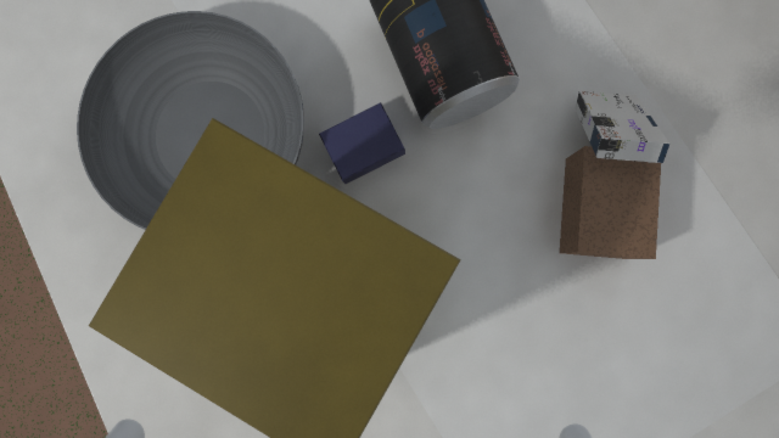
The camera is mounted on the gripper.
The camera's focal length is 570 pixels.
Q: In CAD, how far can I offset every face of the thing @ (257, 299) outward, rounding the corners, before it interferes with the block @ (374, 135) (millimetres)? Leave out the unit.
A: 15
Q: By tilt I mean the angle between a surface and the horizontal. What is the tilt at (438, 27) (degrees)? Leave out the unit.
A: 10
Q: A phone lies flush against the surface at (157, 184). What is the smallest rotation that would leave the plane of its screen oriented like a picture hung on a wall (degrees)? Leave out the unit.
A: 60
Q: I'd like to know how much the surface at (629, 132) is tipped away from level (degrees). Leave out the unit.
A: 51
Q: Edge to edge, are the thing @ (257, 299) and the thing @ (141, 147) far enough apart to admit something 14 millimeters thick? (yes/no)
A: no
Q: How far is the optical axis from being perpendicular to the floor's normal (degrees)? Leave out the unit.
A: 85
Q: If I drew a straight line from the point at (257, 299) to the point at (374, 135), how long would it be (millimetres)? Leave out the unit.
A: 224
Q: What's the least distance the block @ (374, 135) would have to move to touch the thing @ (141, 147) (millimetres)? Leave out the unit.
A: 13
